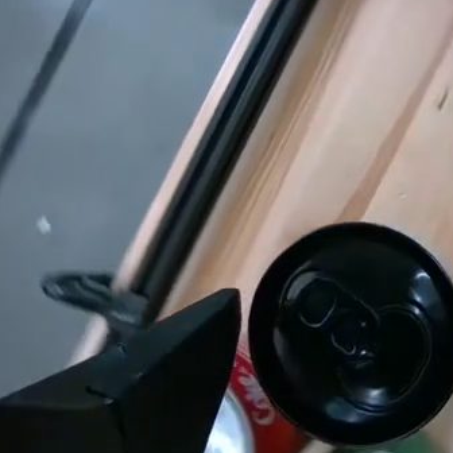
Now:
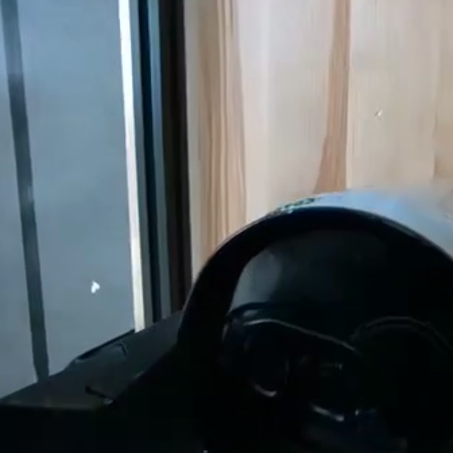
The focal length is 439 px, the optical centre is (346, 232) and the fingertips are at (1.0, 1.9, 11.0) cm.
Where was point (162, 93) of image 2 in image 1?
[245, 106]
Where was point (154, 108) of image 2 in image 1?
[233, 113]
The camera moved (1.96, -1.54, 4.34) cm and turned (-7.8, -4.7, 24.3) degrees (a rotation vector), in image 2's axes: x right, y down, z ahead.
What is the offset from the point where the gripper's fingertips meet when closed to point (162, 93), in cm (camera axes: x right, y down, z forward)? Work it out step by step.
In image 1: (245, 106)
Lens distortion: small
With the camera's turn undone = (245, 106) rotated by (7.8, 4.7, -24.3) degrees = (222, 91)
Parallax in x = 222 − 162 = 60 px
Pixels from centre = 222 − 346 = -124 px
Depth = (focal length × move right − pixels from centre × move ahead) / parallax = (439 × 1.96 − (-124) × 4.34) / 60 = (860.44 − (-538.16)) / 60 = 1398.6 / 60 = 23.3 cm
Right of the camera ≈ -9.9 cm
Down from the camera ≈ -7.5 cm
Offset = (right, down, depth) − fingertips = (-9.9, -7.5, 23.3) − (1.0, 1.9, 11.0) = (-10.9, -9.4, 12.3) cm
Between the fingers? no
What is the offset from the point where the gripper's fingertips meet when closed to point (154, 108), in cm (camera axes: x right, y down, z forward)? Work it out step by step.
In image 1: (233, 113)
Lens distortion: small
With the camera's turn undone = (233, 113) rotated by (7.8, 4.7, -24.3) degrees = (214, 103)
Parallax in x = 214 − 154 = 60 px
Pixels from centre = 214 − 346 = -132 px
Depth = (focal length × move right − pixels from centre × move ahead) / parallax = (439 × 1.96 − (-132) × 4.34) / 60 = (860.44 − (-572.88)) / 60 = 1433.32 / 60 = 23.9 cm
Right of the camera = (x − centre x) × depth / focal length = (154 − 346) × 23.9 / 439 = -10.5 cm
Down from the camera = (y − centre y) × depth / focal length = (108 − 232) × 23.9 / 439 = -6.8 cm
Offset = (right, down, depth) − fingertips = (-10.5, -6.8, 23.9) − (1.0, 1.9, 11.0) = (-11.5, -8.7, 12.9) cm
Between the fingers? no
